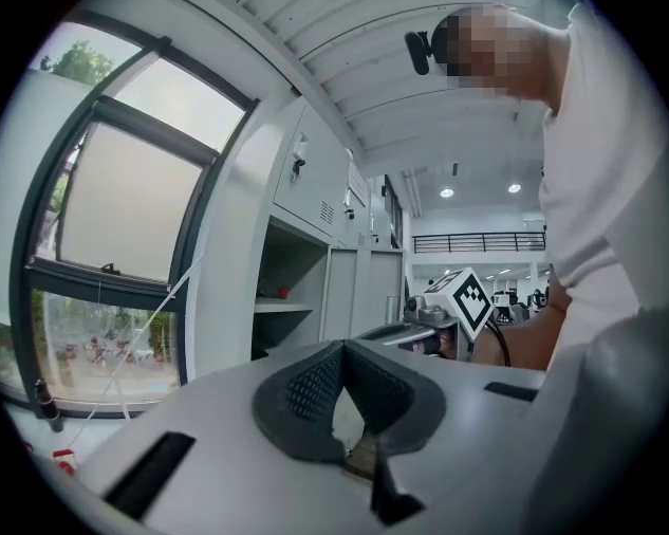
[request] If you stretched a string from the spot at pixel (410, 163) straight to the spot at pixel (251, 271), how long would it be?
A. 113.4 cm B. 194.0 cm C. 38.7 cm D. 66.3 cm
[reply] B
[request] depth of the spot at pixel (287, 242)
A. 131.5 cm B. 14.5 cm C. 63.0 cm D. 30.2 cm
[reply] C
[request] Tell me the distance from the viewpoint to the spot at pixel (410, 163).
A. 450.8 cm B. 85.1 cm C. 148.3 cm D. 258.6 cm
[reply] C
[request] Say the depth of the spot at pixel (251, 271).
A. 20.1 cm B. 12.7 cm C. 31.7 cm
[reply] C
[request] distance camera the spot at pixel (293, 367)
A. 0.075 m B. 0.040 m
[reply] A
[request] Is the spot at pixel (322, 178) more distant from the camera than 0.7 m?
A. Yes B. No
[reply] B
